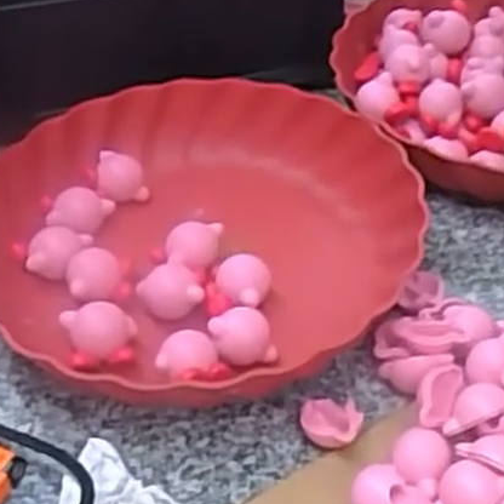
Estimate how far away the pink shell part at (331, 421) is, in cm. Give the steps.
Edge pixels: (299, 421), (363, 421)
Physical size: about 3.1 cm
Size in pixels = 363 - 299 = 64 px
Focal length: about 920 px
Depth = focal length * physical size / size in pixels = 920 * 3.1 / 64 = 44.6 cm
